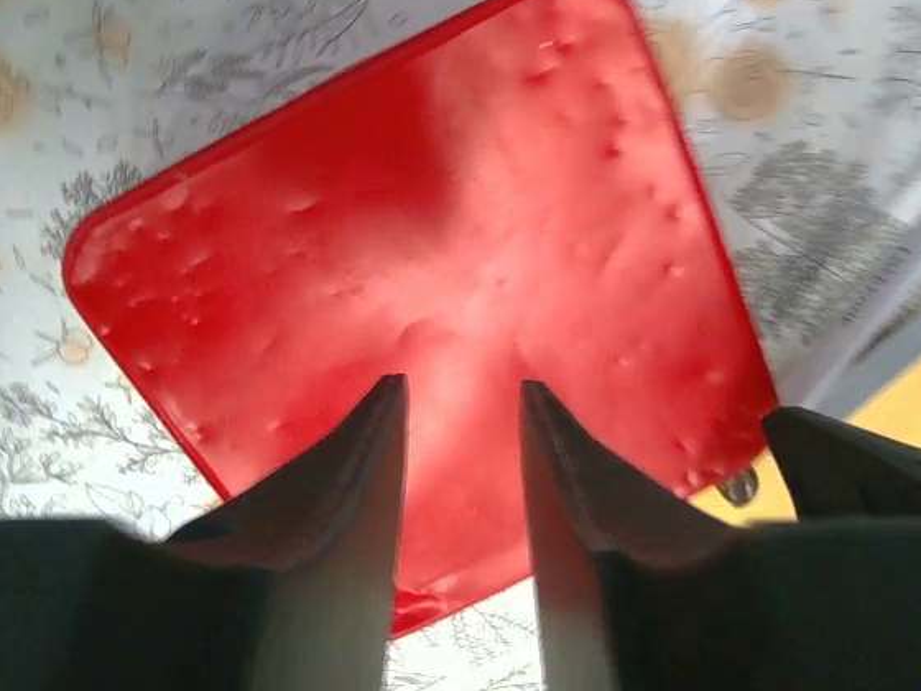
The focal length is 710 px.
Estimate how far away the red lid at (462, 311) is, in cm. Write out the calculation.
Real size ~ 17.8 cm
Endpoints: (186, 449), (701, 192)
Size in pixels = sqrt((701 - 186)**2 + (449 - 192)**2) = 576 px
Distance = focal length * real size / size in pixels = 710 * 17.8 / 576 = 21.9 cm
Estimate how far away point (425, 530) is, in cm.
23.9
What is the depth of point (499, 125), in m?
0.203
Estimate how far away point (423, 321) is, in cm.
21.8
